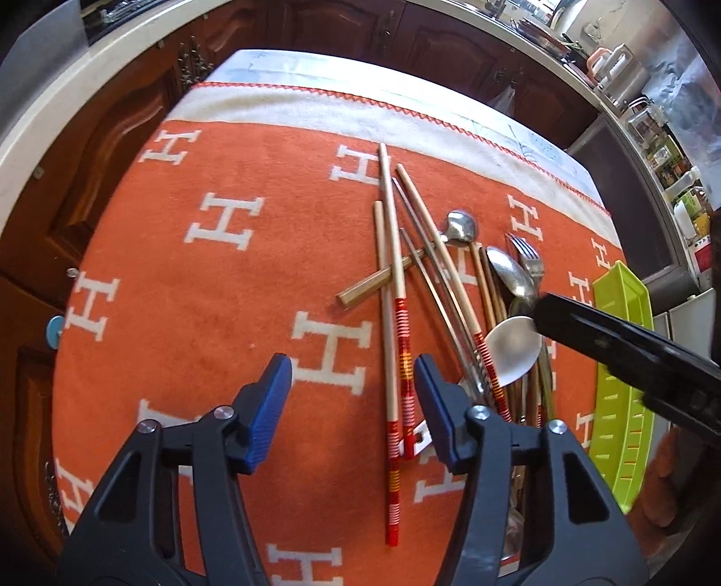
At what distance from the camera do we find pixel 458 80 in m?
0.632

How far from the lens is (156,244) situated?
156 millimetres

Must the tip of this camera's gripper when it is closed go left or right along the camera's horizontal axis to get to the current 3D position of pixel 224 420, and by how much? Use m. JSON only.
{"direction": "left", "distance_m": 0.040}

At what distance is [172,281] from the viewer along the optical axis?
15.0 centimetres

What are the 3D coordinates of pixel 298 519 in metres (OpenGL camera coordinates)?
(-0.032, -0.138, -0.116)

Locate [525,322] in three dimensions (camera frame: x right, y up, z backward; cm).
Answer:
(12.0, -2.7, -16.5)

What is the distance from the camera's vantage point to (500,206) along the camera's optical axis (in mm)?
237

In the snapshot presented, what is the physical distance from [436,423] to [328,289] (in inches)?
4.17

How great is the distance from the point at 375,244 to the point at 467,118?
0.257 meters

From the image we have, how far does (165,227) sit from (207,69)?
0.411 meters

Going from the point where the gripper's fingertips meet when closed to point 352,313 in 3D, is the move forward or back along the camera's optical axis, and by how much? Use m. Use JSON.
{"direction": "forward", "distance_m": 0.039}

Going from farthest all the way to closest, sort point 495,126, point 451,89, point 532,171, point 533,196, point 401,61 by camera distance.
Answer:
point 451,89
point 401,61
point 495,126
point 532,171
point 533,196

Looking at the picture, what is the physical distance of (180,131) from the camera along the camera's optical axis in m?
0.193

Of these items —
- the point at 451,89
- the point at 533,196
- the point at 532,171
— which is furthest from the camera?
the point at 451,89

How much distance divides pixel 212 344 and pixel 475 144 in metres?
0.319

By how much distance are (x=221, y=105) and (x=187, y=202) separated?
127mm

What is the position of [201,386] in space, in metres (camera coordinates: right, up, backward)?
(-0.087, -0.059, -0.134)

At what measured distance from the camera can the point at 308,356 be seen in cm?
15.4

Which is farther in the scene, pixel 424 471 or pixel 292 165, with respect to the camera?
pixel 292 165

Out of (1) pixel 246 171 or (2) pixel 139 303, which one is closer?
(2) pixel 139 303

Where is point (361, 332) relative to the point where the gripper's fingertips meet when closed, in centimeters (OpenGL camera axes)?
(0.5, 0.5, -3.5)

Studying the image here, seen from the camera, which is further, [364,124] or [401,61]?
[401,61]

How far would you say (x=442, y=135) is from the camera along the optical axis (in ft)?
0.848

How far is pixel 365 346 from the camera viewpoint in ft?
0.535

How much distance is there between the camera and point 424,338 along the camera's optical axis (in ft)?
0.566

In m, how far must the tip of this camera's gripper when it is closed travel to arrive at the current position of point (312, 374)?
0.035

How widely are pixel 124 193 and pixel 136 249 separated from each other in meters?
0.062
